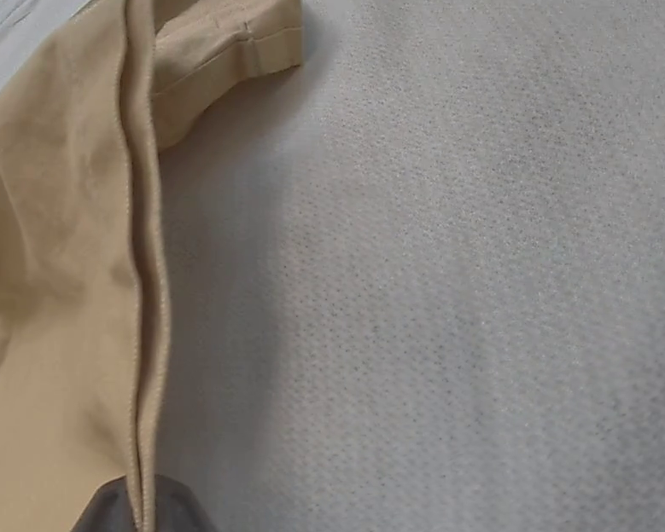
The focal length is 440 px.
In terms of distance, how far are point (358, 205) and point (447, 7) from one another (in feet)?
0.226

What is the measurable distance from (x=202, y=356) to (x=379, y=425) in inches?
1.98

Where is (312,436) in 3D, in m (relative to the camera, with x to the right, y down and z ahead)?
(-0.003, 0.038, 0.099)

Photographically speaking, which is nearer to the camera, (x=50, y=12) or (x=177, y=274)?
(x=177, y=274)

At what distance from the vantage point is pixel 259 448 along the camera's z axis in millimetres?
102

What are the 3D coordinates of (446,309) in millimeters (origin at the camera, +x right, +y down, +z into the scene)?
(25, 9, 101)

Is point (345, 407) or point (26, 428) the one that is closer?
point (345, 407)

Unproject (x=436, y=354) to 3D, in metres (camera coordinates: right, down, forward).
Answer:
(0.022, 0.018, 0.098)

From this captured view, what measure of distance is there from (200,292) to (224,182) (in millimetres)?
37

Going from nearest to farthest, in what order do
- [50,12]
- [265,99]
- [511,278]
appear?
[511,278], [265,99], [50,12]

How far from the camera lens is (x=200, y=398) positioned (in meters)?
0.112

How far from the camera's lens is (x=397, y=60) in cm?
12.8

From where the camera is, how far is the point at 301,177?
0.414 ft

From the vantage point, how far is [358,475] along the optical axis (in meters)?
0.093

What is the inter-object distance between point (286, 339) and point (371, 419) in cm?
2.8

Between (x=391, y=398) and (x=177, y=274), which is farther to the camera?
(x=177, y=274)

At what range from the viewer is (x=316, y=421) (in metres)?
0.101

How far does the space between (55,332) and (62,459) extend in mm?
47

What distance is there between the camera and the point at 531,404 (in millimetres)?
87

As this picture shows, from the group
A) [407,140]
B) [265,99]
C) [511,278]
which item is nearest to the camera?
[511,278]

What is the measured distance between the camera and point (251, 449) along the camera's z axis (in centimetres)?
10.2

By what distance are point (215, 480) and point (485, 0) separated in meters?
0.149

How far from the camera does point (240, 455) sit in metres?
0.102
